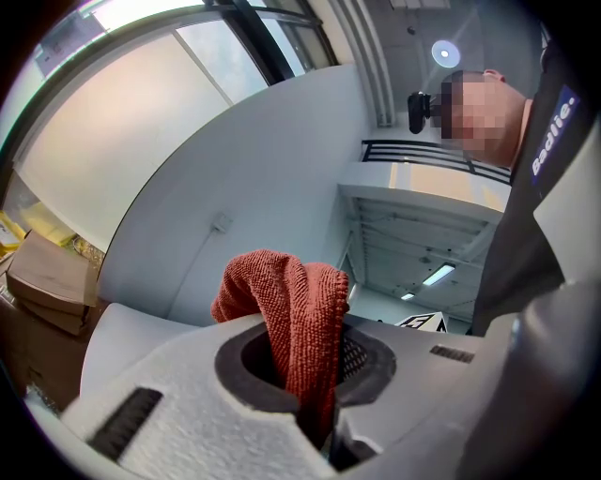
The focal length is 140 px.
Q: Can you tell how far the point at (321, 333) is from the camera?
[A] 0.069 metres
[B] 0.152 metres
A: A
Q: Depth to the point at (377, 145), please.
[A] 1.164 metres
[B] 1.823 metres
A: B
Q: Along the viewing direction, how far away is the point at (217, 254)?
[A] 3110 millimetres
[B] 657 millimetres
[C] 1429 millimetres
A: B
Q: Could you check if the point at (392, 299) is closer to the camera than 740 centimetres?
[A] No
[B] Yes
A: B
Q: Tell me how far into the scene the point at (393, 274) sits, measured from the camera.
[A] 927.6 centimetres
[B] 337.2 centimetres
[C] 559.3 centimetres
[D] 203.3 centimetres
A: B
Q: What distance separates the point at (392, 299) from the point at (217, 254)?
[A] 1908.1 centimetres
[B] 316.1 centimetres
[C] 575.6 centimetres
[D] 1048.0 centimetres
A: C
